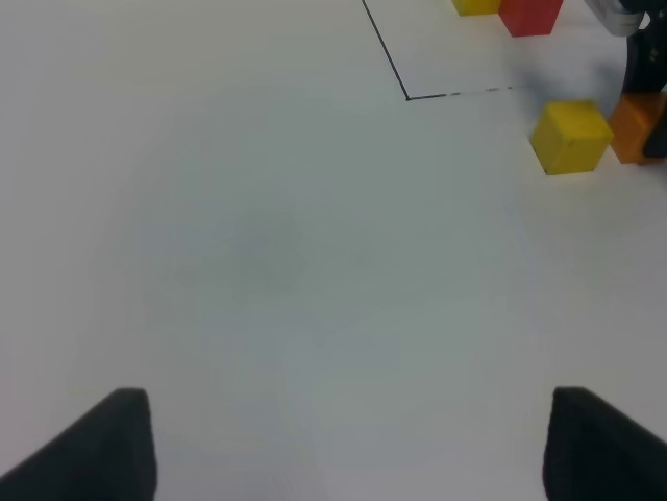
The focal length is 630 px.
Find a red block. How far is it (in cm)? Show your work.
Position in the image: (526, 18)
Edge pixels: (501, 18), (556, 18)
Size in pixels = 556 - 501 = 55 px
Actual size: about 4.8 cm
Distance = focal length * actual size / size in pixels = 630 * 4.8 / 55 = 55.0 cm
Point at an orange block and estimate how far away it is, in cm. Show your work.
Position in the image: (638, 112)
Edge pixels: (637, 94), (637, 162)
Size in pixels = 162 - 94 = 68 px
Actual size: about 5.1 cm
Distance = focal length * actual size / size in pixels = 630 * 5.1 / 68 = 47.2 cm
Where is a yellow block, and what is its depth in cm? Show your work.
Position in the image: (573, 135)
Edge pixels: (531, 139), (613, 135)
Size in pixels = sqrt((613 - 531)^2 + (139 - 135)^2) = 82 px
Actual size: about 5.9 cm
Distance = focal length * actual size / size in pixels = 630 * 5.9 / 82 = 45.3 cm
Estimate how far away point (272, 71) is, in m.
0.55
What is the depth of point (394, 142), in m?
0.50
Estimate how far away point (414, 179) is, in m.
0.48
